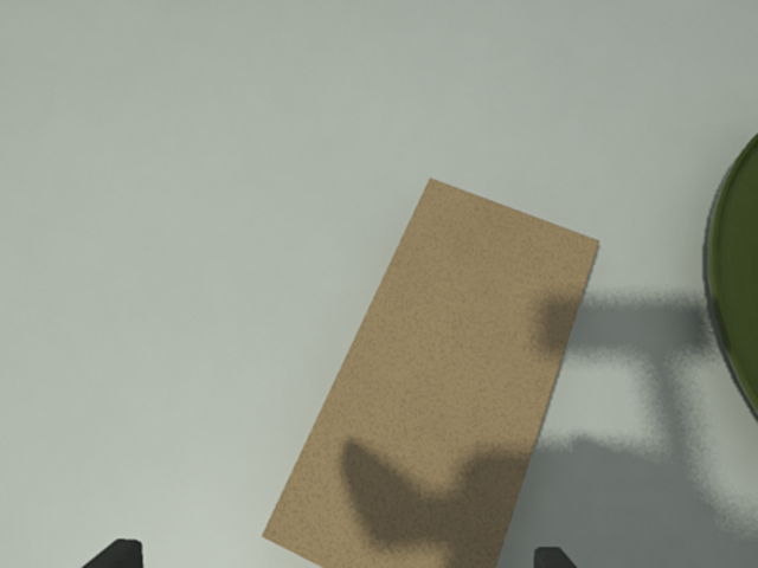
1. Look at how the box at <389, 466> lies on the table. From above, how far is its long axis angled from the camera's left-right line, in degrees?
66°
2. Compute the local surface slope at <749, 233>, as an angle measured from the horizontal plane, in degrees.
15°
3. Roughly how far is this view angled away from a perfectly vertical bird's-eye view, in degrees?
21°
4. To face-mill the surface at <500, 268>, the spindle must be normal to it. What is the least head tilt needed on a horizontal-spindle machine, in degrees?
90°
